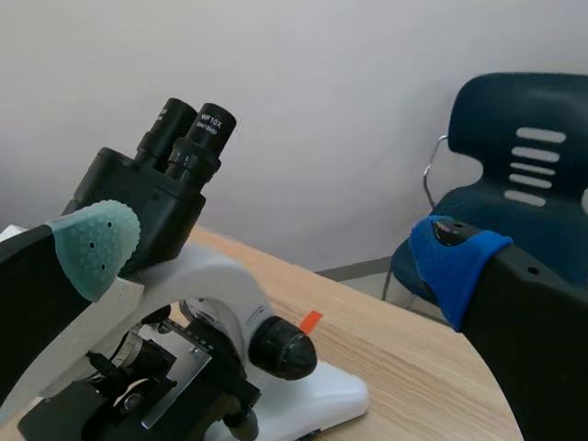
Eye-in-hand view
the eyepiece at [207, 129] z distance from camera - 258 millimeters
the spot at [397, 192] camera range - 1363 millimeters
viewer distance to the spot at [231, 17] - 971 millimeters
closest to lens, the spot at [71, 152] or the spot at [192, 39] - the spot at [192, 39]
closest to lens, the spot at [29, 124] or the spot at [288, 282] - the spot at [288, 282]
range to the spot at [370, 163] - 1277 millimeters
direct distance the eyepiece at [207, 129]–the spot at [397, 192] - 1189 millimeters
distance the spot at [29, 124] to the spot at [370, 163] - 1094 millimeters
